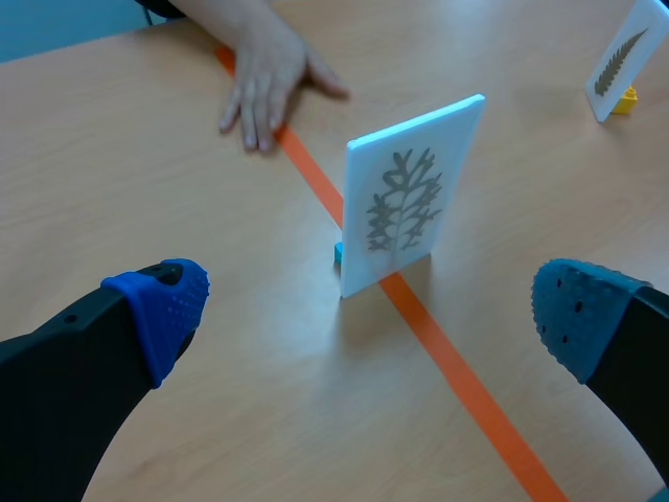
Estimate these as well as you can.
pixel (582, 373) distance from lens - 9.4 centimeters
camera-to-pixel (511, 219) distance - 35.8 centimeters
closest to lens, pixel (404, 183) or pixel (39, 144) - pixel (404, 183)
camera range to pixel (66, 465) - 6.9 centimeters
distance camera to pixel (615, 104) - 39.9 centimeters
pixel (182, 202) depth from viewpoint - 36.5 centimeters
